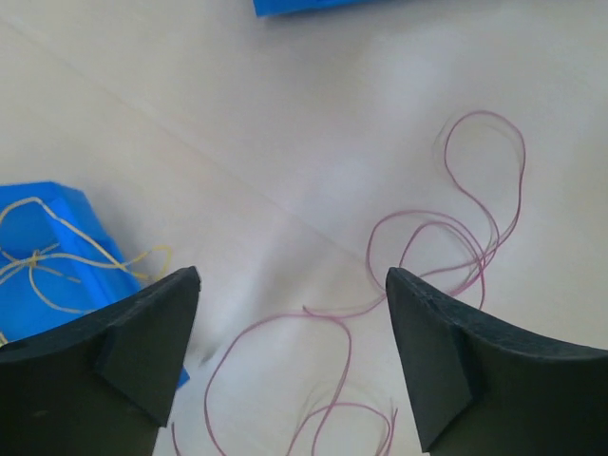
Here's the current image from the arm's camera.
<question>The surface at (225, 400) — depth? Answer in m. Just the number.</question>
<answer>0.268</answer>
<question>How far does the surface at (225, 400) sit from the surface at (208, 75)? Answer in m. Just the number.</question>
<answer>0.245</answer>
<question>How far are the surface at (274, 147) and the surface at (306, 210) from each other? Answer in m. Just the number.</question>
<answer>0.054</answer>
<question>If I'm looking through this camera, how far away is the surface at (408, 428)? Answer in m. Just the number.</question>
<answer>0.263</answer>
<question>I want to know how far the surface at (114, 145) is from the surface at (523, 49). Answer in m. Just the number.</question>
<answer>0.325</answer>
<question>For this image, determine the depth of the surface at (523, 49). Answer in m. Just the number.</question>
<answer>0.283</answer>
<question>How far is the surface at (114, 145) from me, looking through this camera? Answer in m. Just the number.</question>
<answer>0.285</answer>
